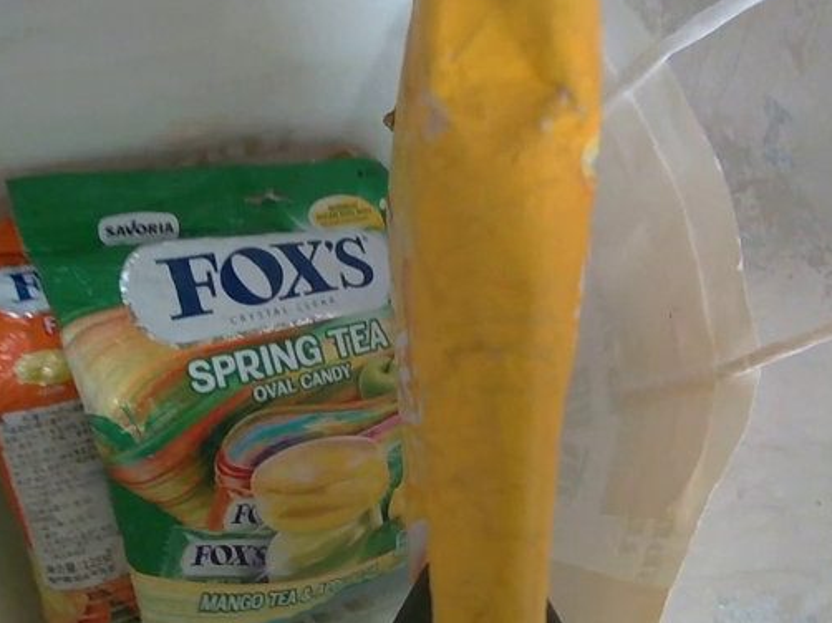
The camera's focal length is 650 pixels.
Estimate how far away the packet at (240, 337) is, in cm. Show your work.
Physical size: about 15.3 cm
Edges: (194, 169), (314, 605)
Size in pixels = sqrt((314 - 194)^2 + (605 - 169)^2) = 452 px
Depth = focal length * physical size / size in pixels = 650 * 15.3 / 452 = 22.0 cm
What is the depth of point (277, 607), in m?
0.21
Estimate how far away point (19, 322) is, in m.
0.19
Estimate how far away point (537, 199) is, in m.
0.07
